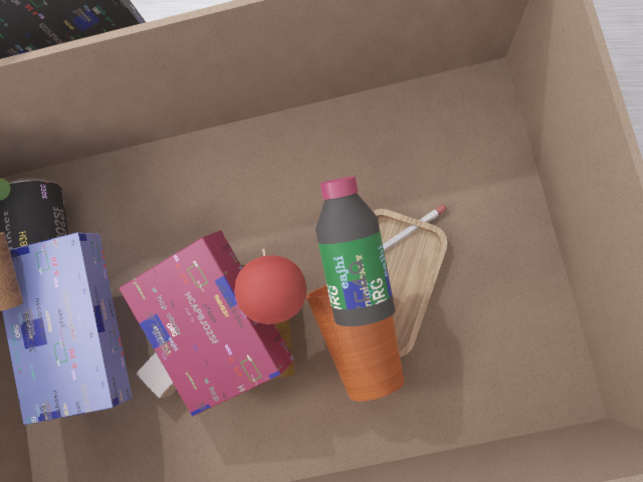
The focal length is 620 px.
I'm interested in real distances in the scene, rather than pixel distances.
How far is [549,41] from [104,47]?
37.3cm

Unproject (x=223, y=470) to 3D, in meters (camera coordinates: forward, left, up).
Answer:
(0.638, 0.100, -0.235)

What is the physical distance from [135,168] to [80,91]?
150 mm

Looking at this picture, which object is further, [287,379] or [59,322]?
[287,379]

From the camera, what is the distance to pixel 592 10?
45.3 cm

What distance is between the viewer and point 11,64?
0.496 m

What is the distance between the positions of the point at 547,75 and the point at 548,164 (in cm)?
9.2

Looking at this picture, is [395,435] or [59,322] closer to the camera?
[59,322]

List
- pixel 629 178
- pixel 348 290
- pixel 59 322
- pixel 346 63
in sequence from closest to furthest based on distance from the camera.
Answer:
1. pixel 629 178
2. pixel 348 290
3. pixel 59 322
4. pixel 346 63

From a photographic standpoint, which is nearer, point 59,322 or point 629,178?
point 629,178

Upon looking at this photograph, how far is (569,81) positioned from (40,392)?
0.540m

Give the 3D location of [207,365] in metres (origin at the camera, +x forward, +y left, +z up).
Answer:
(0.570, 0.104, -0.113)

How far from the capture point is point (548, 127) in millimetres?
593

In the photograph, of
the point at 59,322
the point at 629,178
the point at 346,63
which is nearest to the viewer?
the point at 629,178

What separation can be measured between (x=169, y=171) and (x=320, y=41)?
239 millimetres

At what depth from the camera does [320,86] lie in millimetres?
656

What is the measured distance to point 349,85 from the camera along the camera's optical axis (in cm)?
66.8

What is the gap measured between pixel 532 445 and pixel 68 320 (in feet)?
1.425

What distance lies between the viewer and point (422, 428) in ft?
2.052

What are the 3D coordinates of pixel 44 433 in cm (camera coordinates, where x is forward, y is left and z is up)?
(66.4, 29.4, -20.4)

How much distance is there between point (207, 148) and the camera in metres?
0.697

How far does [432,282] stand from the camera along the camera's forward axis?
0.634m

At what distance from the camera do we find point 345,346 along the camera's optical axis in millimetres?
574
